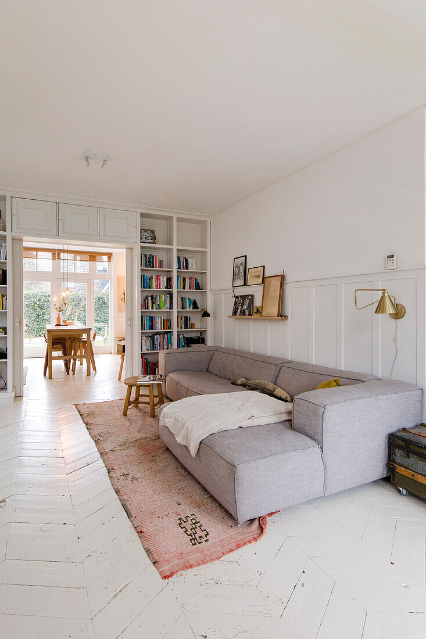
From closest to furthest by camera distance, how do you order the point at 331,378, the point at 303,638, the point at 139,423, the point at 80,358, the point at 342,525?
1. the point at 303,638
2. the point at 342,525
3. the point at 331,378
4. the point at 139,423
5. the point at 80,358

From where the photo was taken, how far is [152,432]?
3.49 meters

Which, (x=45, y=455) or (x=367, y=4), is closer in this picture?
(x=367, y=4)

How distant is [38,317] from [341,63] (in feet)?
28.6

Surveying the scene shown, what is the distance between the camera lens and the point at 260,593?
1.55m

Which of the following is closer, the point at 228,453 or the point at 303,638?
the point at 303,638

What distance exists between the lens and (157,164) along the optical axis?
3729 mm

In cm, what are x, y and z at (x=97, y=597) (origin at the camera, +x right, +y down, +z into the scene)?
(-48, 117, 153)

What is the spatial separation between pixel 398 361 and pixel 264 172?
2.38m

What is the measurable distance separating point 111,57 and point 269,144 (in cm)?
157

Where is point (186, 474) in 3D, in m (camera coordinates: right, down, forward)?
(-0.19, 1.12, 2.65)

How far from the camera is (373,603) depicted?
1.50 metres

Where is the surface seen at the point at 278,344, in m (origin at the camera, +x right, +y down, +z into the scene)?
(0.74, 0.28, 4.12)

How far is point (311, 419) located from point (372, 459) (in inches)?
20.5

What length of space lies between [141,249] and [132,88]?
3.14 metres

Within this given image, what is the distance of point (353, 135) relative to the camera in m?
3.04

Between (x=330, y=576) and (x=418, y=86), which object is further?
(x=418, y=86)

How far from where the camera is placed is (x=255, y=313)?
14.6 feet

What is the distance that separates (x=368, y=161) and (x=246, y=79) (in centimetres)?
128

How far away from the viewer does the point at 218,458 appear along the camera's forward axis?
7.03 feet

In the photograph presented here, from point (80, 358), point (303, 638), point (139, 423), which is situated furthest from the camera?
point (80, 358)

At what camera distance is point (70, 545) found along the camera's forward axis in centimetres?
187

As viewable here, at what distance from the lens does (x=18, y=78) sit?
2332 millimetres
